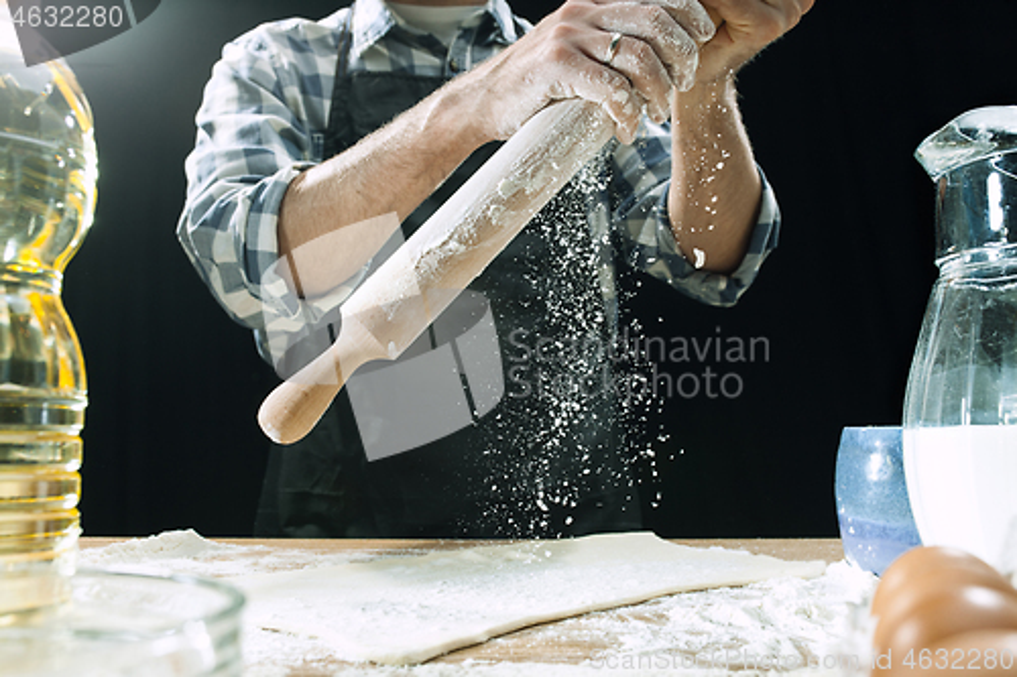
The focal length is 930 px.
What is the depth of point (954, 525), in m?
0.518
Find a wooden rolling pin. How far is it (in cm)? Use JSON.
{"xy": [442, 259], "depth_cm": 61.9}
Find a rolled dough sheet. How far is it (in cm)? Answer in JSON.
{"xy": [489, 590], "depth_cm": 64.4}
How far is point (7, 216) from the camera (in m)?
0.496
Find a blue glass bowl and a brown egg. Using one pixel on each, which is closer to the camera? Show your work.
Blue glass bowl: pixel (873, 497), depth ≈ 63.7 cm
Brown egg: pixel (920, 566), depth ≈ 40.6 cm
Comparison: 40.6 < 63.7
Answer: brown egg
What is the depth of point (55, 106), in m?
0.516
